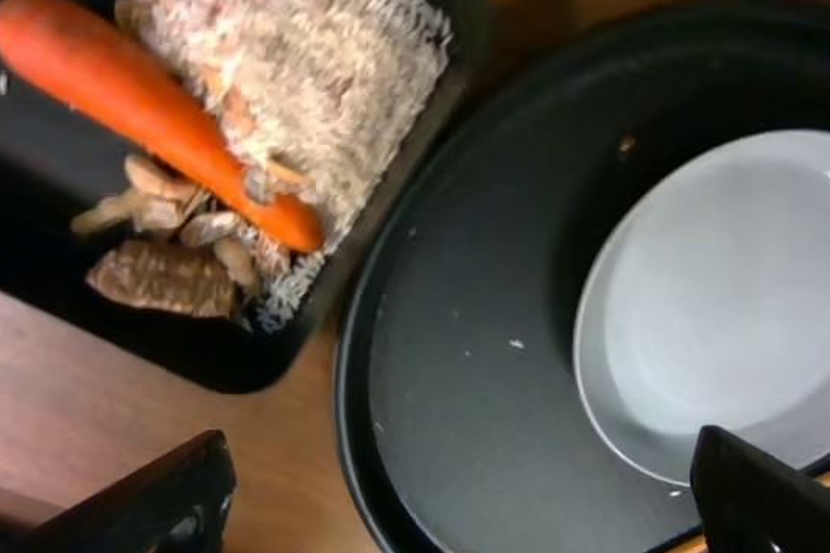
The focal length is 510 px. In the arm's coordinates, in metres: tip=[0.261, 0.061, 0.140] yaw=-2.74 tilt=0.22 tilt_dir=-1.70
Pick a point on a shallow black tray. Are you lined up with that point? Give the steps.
Shallow black tray: pixel (22, 200)
Going straight down, the gripper lands at: (429, 267)
Gap right in the picture ≈ -0.168 m
Gap up in the picture ≈ 0.032 m
Picture right, in the arm's axes = (cos(yaw), sin(yaw)) = (cos(-2.74), sin(-2.74)) = (-0.920, -0.391)
Picture up, in the arm's axes = (-sin(yaw), cos(yaw)) = (0.391, -0.920)
Move = gap right × picture right + gap up × picture up = -0.168 × (-0.920, -0.391) + 0.032 × (0.391, -0.920) = (0.167, 0.036) m
New position = tip + move = (0.261, 0.061) + (0.167, 0.036) = (0.428, 0.097) m
Length of the move = √(0.167² + 0.036²) = 0.171 m
Lined up (within 0.02 m)? 0.171 ≥ 0.02, so no
